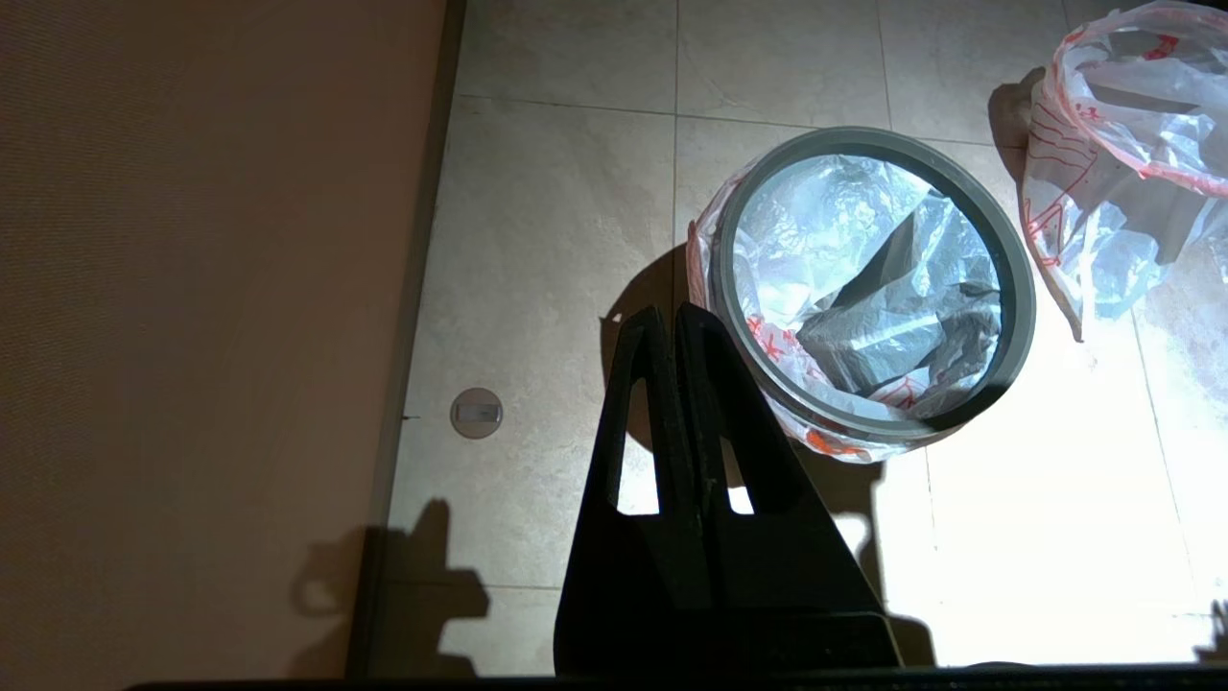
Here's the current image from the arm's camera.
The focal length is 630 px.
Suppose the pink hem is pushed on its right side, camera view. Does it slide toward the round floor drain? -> Yes
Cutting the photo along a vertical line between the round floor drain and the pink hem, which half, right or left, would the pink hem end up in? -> Right
